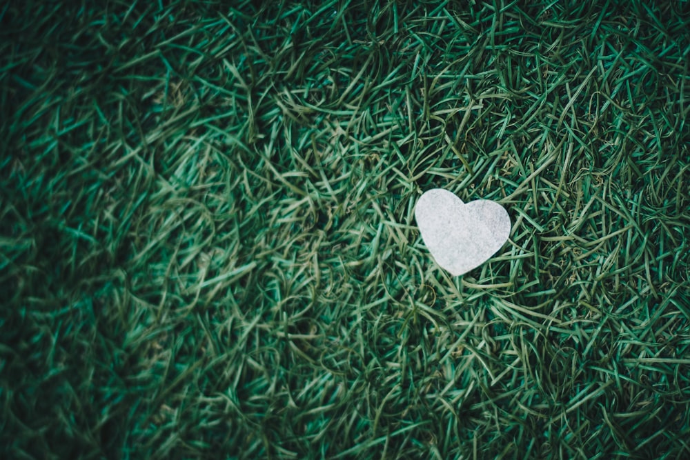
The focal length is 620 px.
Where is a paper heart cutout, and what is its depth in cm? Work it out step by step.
Location: (461, 230)
Endpoints: (415, 213), (503, 244)
Apparent size = sqrt((503 - 415)^2 + (244 - 213)^2) = 93 px
Actual size: about 3.0 cm
Depth = focal length * actual size / apparent size = 620 * 3.0 / 93 = 20.0 cm
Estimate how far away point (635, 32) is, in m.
0.202
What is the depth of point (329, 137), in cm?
20.3
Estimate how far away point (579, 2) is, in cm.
20.1
